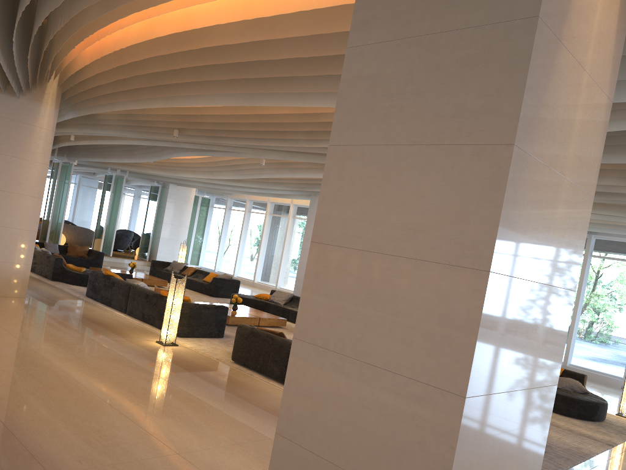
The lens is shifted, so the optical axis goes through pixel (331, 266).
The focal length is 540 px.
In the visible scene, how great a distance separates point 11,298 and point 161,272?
789 cm

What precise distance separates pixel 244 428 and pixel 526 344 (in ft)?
10.4

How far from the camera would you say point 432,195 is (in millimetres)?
2897

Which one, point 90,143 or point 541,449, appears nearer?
point 541,449

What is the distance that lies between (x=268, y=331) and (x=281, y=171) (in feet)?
21.1

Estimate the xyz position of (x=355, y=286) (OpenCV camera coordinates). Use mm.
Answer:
(139, 116, 3183)

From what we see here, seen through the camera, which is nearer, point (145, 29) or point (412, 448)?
point (412, 448)

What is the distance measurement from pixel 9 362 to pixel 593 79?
6214 millimetres

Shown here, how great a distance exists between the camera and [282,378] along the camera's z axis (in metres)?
7.16

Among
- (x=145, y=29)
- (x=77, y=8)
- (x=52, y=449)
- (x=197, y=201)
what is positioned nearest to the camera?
(x=52, y=449)

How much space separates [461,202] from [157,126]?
359 inches

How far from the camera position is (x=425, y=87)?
3006 millimetres

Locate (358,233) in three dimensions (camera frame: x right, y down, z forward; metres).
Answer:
(0.16, -0.19, 3.21)

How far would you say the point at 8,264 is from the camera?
9.77 metres

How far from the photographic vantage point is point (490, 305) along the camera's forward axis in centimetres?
269

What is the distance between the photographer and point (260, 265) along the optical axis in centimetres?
2194

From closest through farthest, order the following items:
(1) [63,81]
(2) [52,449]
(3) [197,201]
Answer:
(2) [52,449] → (1) [63,81] → (3) [197,201]

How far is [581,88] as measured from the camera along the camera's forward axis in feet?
10.2

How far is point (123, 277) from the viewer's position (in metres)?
11.9

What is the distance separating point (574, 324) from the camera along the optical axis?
13452 mm

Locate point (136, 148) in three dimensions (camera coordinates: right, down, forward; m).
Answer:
(-5.45, -3.29, 15.14)

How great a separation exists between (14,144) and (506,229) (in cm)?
963
